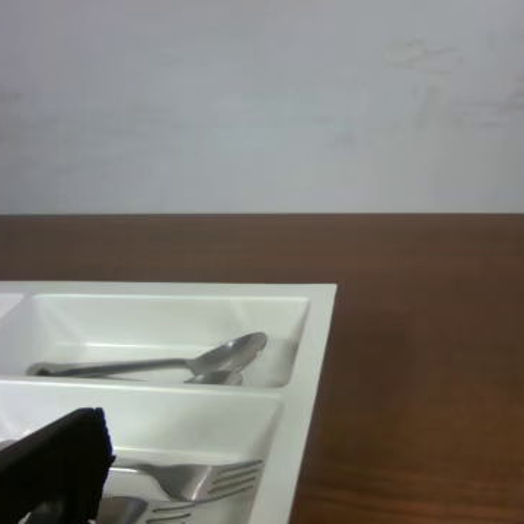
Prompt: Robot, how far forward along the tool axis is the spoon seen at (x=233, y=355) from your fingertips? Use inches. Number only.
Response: 8.6

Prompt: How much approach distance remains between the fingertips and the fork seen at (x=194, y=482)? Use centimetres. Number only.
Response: 12.6

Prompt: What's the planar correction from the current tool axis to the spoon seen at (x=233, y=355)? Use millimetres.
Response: left by 74 / down by 140

